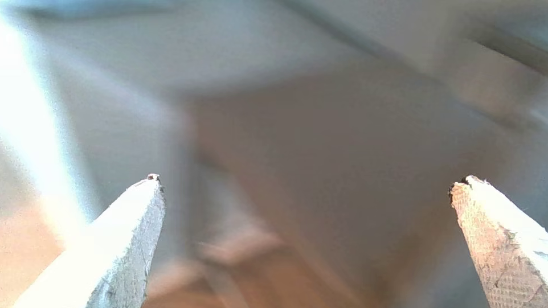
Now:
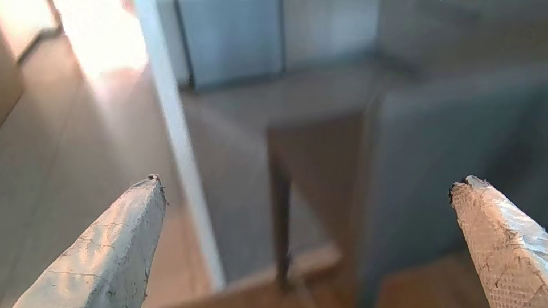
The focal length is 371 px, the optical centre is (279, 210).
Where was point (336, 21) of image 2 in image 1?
out of view
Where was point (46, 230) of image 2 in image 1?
out of view
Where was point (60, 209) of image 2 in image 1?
out of view
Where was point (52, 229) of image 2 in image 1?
out of view
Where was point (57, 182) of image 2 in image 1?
out of view
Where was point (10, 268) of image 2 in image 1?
out of view
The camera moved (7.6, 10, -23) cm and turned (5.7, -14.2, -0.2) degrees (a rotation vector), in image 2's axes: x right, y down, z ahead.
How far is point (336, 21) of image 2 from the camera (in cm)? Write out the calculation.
Match in image 1: out of view, so can't triangulate
Depth by eye ≈ 249.8 cm
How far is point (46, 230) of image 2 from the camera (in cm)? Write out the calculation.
Match in image 1: out of view, so can't triangulate
Depth by eye ≈ 140.1 cm
